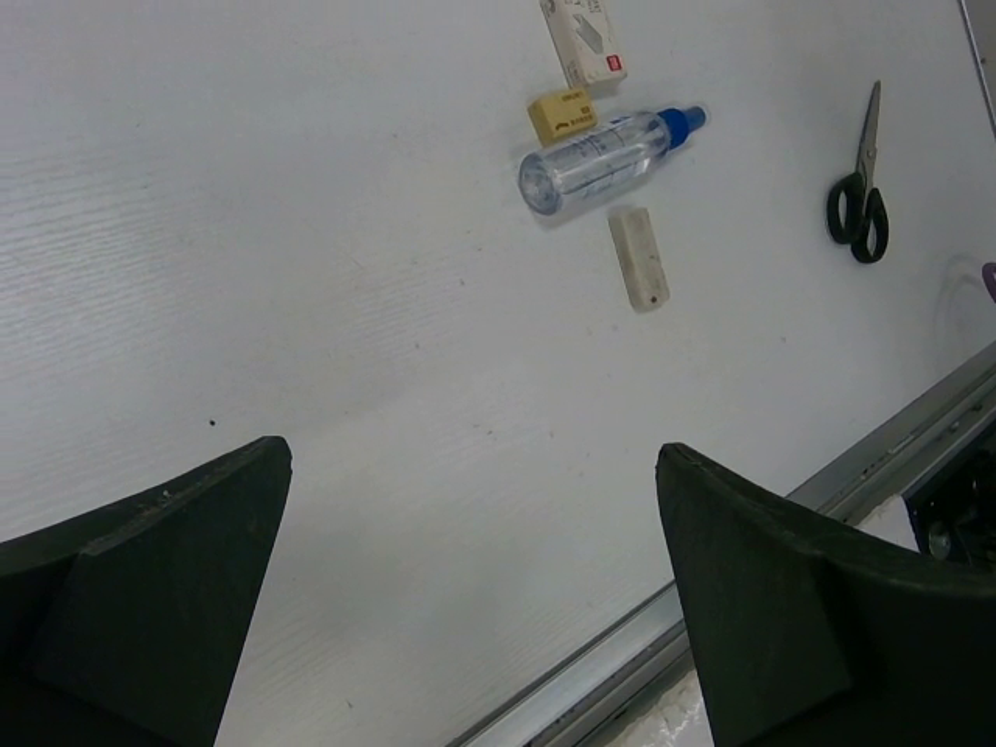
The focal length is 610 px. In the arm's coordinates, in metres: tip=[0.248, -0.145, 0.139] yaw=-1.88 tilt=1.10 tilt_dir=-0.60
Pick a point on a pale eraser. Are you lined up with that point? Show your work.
Pale eraser: at (631, 226)
Spot straight below the gripper: (336, 457)
Gap right in the image ≈ 0.151 m
Gap up in the image ≈ 0.127 m
Image right, in the arm's axes = (cos(yaw), sin(yaw)) = (cos(-1.88), sin(-1.88)) = (-0.304, -0.953)
Image up, in the arm's axes = (-sin(yaw), cos(yaw)) = (0.953, -0.304)
Move = gap right · image right + gap up · image up = 0.151 · (-0.304, -0.953) + 0.127 · (0.953, -0.304) = (0.075, -0.183) m
Goal = tip + move = (0.248, -0.145) + (0.075, -0.183) = (0.323, -0.328) m
Length of the move = √(0.075² + (-0.183)²) = 0.198 m
Lined up (within 0.02 m)? 0.198 ≥ 0.02, so no
